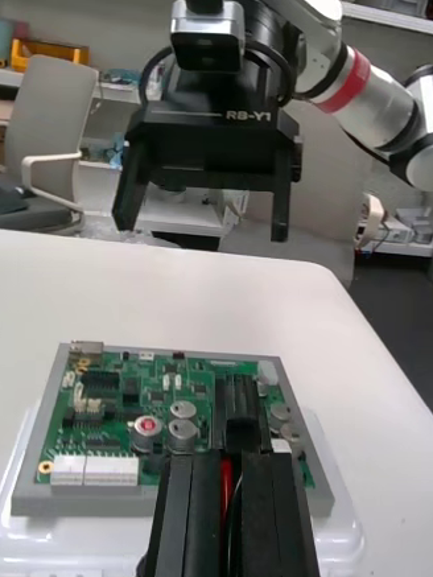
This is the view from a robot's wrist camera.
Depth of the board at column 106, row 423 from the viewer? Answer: It's roughly 14.6 inches from the lens.
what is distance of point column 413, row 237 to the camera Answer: I'd estimate 120.0 inches.
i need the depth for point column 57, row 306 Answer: It's about 31.4 inches away.
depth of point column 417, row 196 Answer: Point column 417, row 196 sits about 126.4 inches away.
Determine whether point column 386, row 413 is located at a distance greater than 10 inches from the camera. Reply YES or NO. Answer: YES
